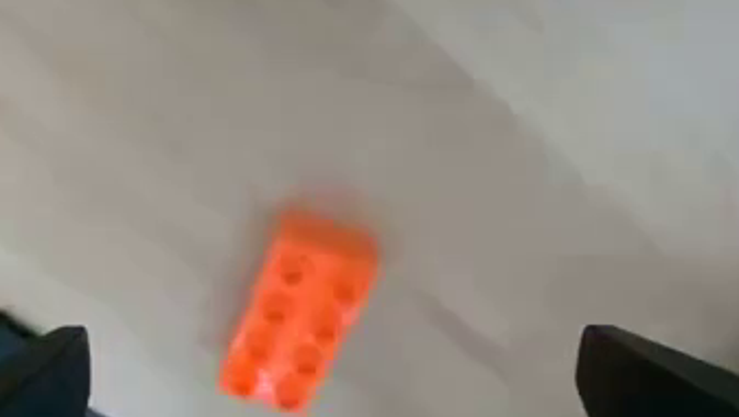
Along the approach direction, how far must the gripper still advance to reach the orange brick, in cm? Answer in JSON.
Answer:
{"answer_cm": 9.7}
